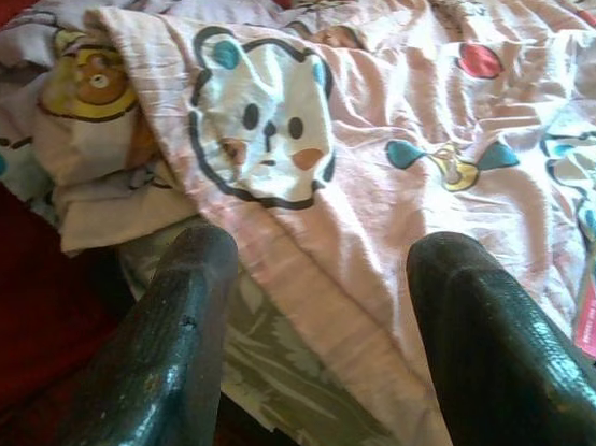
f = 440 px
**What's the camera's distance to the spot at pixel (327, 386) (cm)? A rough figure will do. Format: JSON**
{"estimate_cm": 40}

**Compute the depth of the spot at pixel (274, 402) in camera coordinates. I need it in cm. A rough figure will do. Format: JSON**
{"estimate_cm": 47}

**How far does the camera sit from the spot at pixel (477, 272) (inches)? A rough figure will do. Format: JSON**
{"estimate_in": 3}

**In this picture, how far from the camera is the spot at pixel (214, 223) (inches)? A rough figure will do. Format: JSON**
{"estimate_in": 15}

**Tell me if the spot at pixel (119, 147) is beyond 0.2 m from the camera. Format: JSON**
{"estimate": true}

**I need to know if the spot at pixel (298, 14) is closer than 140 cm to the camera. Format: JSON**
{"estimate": true}

